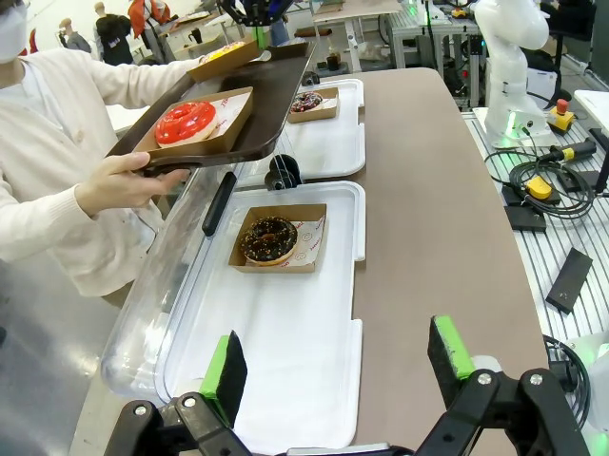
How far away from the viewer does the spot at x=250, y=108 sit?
0.45 m, roughly.
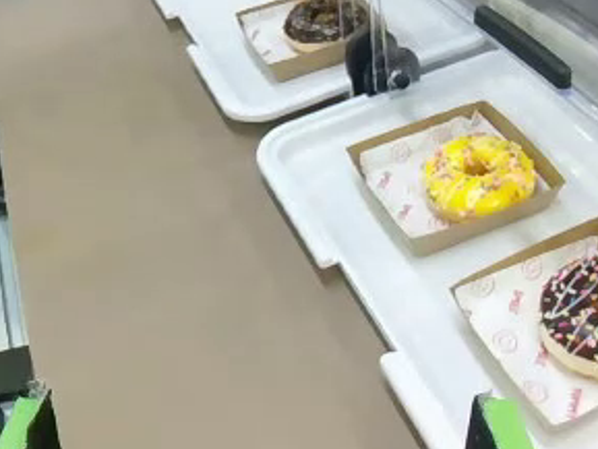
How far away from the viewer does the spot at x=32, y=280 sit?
0.64 m, roughly.
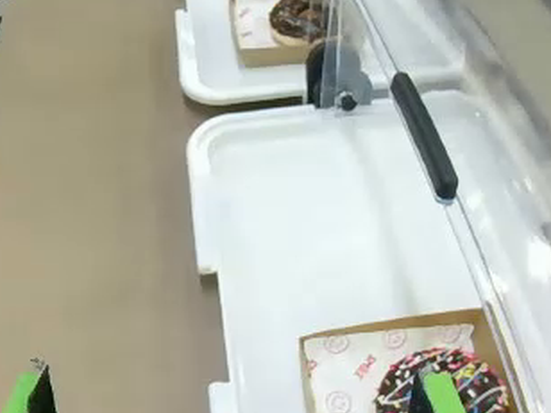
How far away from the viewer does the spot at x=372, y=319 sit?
0.49 m, roughly.
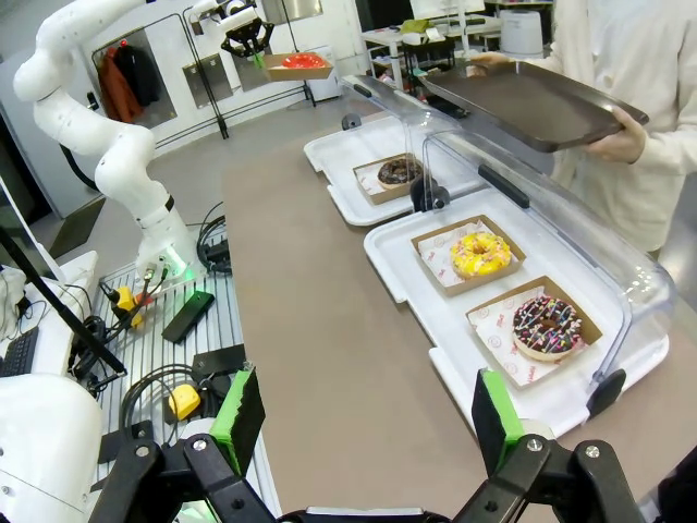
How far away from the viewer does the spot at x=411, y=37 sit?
2.63 m, roughly.
